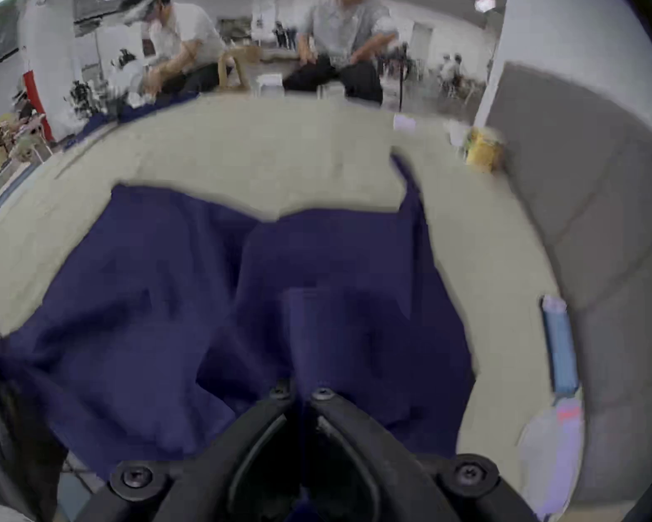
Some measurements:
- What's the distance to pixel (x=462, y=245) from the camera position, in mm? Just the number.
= 313
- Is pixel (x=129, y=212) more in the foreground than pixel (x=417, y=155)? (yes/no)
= yes
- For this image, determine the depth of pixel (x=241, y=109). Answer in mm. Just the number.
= 608
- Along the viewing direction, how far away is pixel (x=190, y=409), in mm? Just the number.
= 150
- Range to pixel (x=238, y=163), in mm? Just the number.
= 390
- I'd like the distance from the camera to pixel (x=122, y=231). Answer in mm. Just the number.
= 248
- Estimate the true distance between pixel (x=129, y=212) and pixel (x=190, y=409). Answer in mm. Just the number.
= 298
